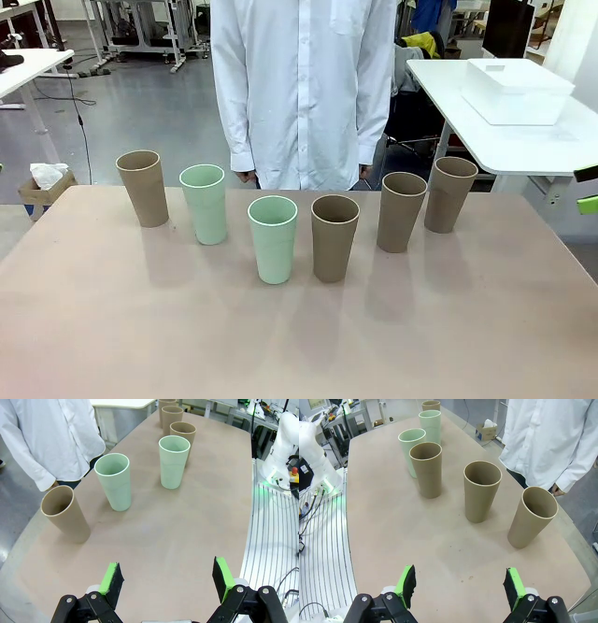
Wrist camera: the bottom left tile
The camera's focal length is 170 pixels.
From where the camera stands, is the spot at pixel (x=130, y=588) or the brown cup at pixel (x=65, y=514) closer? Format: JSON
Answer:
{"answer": "brown cup at pixel (x=65, y=514)"}
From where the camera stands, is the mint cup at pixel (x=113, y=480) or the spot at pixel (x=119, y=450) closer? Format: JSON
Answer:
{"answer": "mint cup at pixel (x=113, y=480)"}
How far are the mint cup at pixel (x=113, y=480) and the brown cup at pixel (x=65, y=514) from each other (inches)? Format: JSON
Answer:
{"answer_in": 5.4}
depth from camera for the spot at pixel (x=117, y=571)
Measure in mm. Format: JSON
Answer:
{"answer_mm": 121}
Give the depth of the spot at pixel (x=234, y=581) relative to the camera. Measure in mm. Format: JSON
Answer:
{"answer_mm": 94}
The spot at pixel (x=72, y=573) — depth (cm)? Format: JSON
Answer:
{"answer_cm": 40.2}
